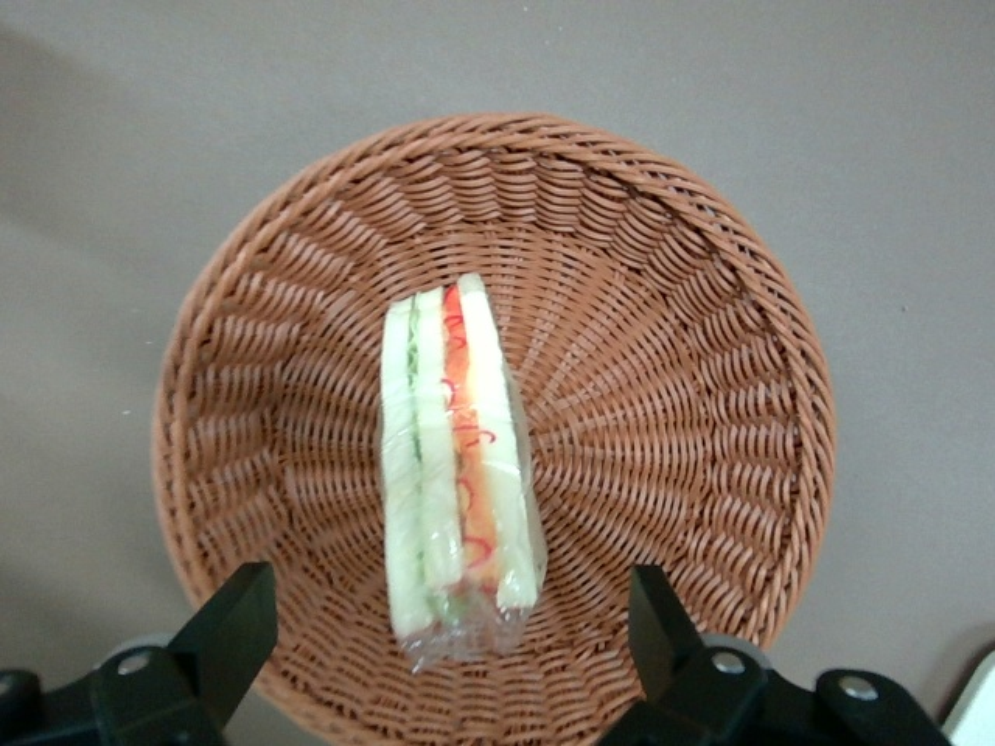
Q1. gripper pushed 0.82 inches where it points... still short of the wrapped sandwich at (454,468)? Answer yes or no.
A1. Yes.

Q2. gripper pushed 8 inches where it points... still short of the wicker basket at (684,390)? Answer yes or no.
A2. No.

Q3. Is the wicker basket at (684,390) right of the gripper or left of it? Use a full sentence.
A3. To reach the wicker basket at (684,390), the hand has to go right.

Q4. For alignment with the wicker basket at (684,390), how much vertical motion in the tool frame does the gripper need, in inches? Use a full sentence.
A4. Seen from the wrist camera, the wicker basket at (684,390) sits off the gripper axis vertically, at 1.0 inches up.

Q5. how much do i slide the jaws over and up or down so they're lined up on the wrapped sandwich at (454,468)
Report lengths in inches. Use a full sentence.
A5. For the TCP to aim directly at the wrapped sandwich at (454,468), the required in-plane correction is 0.1 inches left and 0.6 inches up.

